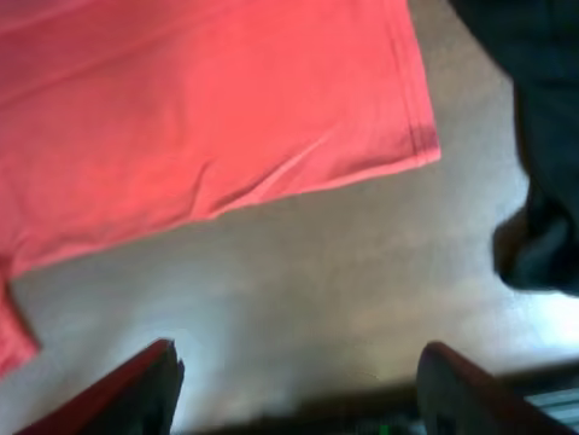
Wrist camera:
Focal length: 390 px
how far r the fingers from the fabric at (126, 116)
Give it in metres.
0.259 m
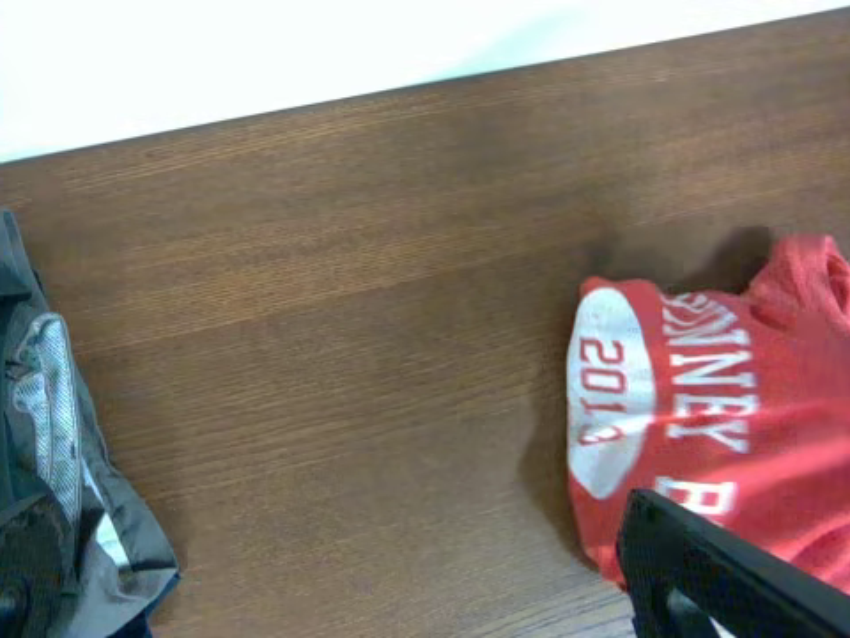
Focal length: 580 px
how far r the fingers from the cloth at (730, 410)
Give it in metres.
0.354 m
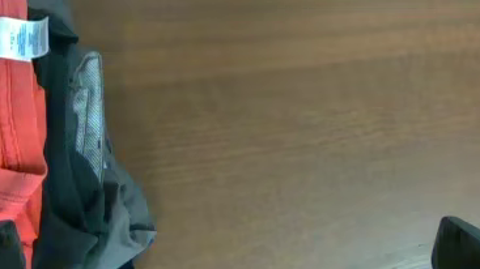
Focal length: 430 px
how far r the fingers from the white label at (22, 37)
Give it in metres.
0.260 m
